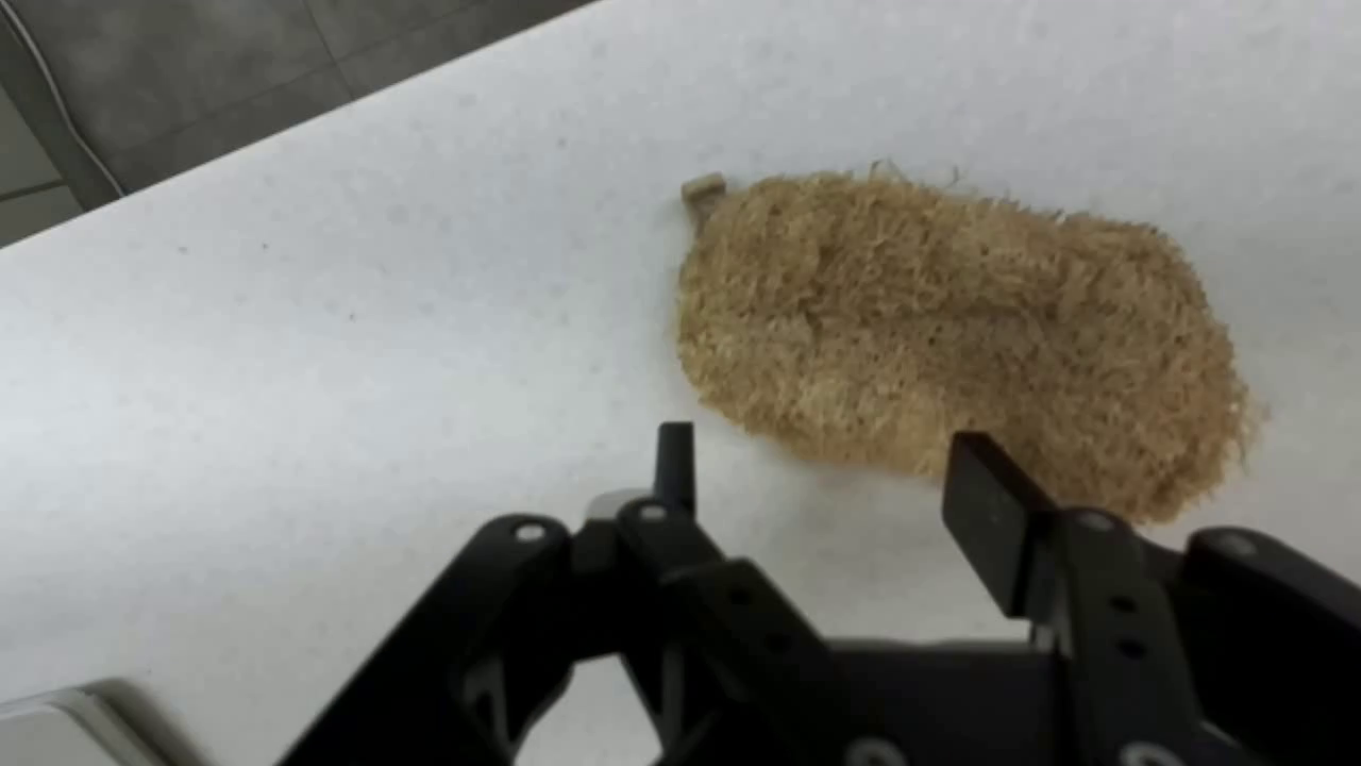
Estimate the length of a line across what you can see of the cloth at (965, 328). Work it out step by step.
True span ≈ 6.9 cm
Edges: (936, 481), (991, 198)
Apparent span = √((991 − 936)² + (481 − 198)²) = 288 px
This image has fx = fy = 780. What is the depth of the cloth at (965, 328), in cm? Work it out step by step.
Depth = focal length × true span ÷ apparent span = 780 × 6.9 ÷ 288 = 18.7 cm
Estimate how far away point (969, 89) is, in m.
0.169
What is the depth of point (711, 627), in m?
0.090
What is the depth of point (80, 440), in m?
0.248
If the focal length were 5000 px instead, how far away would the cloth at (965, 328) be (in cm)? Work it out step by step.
Depth = focal length × true span ÷ apparent span = 5000 × 6.9 ÷ 288 = 119.8 cm
